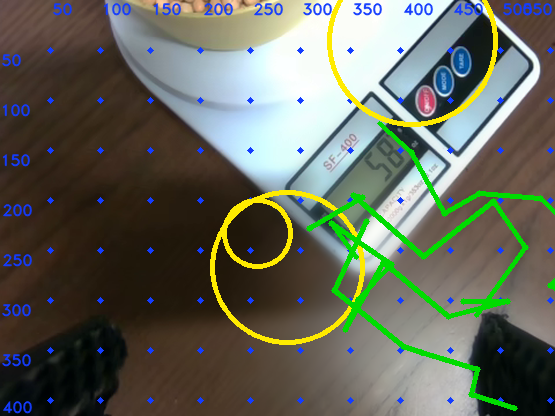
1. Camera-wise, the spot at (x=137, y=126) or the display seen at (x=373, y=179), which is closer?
display seen at (x=373, y=179)
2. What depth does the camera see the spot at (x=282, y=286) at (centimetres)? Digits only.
19.8
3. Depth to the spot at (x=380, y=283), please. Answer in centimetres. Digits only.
19.5
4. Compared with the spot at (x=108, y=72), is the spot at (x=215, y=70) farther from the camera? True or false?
False
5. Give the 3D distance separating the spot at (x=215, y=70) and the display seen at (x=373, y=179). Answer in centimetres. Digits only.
9.1
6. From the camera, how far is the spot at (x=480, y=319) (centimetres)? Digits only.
18.9
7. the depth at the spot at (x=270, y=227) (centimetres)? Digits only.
20.2
